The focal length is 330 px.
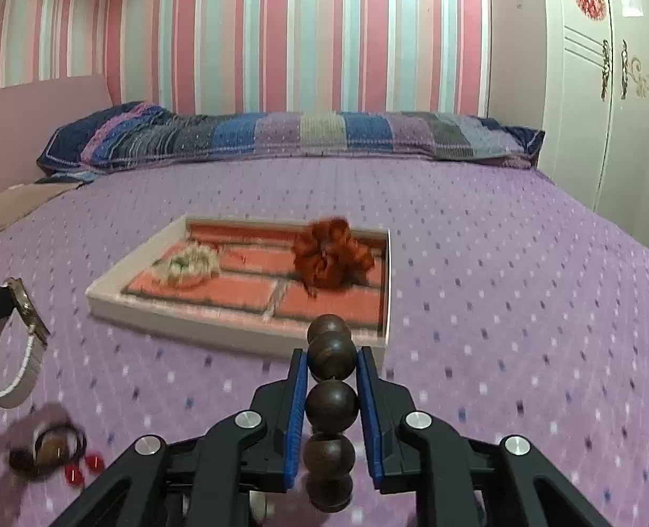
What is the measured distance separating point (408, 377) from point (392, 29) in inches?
69.98

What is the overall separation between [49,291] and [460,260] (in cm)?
61.3

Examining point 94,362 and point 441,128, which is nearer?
point 94,362

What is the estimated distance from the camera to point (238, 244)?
0.48 metres

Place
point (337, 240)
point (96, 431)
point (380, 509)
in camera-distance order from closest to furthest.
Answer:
point (380, 509)
point (96, 431)
point (337, 240)

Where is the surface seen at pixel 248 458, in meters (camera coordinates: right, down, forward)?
(-0.017, 0.044, 0.063)

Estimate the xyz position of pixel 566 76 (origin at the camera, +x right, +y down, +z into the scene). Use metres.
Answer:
(0.992, -0.790, 0.905)

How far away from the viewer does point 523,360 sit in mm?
260

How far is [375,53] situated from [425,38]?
0.29m

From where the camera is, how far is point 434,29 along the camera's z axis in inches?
53.63

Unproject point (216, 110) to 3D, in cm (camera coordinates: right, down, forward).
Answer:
(-60.8, -86.9, 163.7)

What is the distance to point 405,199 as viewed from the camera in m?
0.68

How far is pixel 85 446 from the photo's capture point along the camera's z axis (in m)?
0.17

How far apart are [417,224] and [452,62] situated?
1.46 metres

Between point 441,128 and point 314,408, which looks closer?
point 314,408

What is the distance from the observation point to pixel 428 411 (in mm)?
224

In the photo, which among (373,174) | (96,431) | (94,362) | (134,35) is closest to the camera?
(96,431)

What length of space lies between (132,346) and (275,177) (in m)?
0.67

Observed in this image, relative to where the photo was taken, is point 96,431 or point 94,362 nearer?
point 96,431

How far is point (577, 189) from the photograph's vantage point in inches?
44.21

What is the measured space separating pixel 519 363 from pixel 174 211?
0.65 m

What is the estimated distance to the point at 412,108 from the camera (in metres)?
1.59

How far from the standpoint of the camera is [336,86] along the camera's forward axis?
1.56 metres
